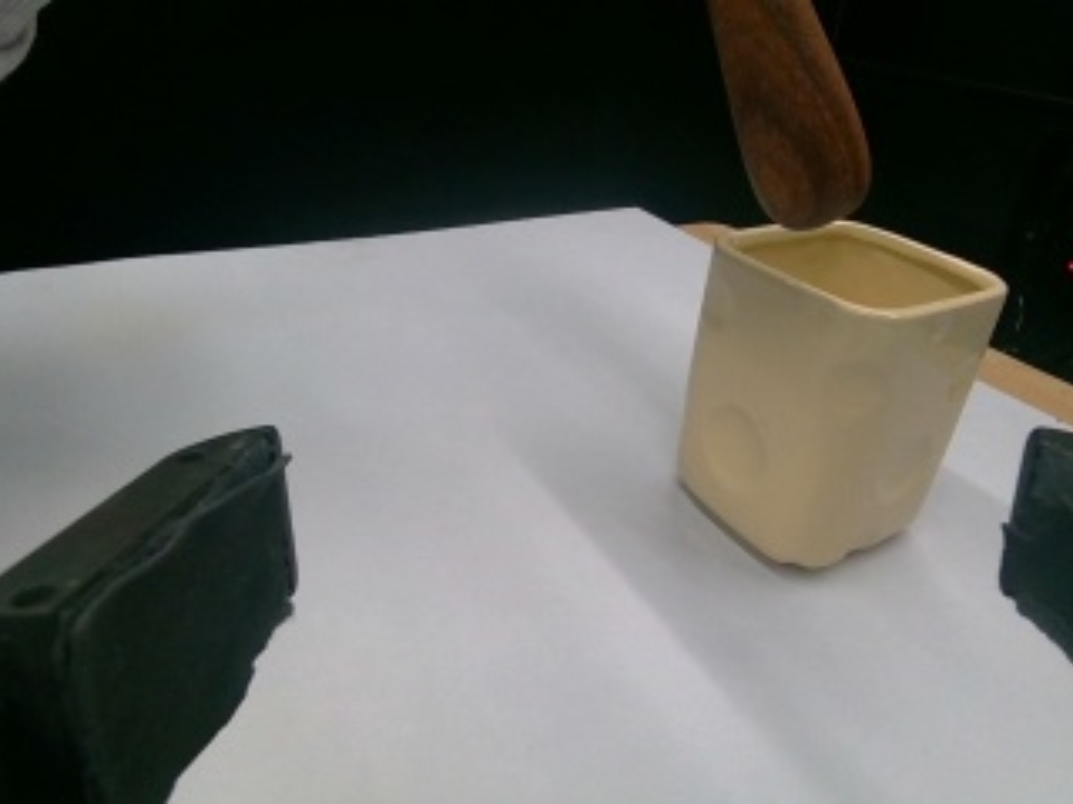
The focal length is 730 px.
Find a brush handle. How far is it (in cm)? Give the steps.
Location: (789, 92)
Endpoints: (736, 121), (846, 90)
Apparent size = √((846 - 736)² + (121 - 90)²) = 114 px
Physical size ≈ 2.9 cm
Depth = focal length · physical size / apparent size = 730 · 2.9 / 114 = 18.6 cm
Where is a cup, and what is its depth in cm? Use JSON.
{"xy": [846, 319], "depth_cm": 22.0}
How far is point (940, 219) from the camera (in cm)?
150.9
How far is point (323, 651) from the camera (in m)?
0.23
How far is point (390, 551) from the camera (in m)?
0.27
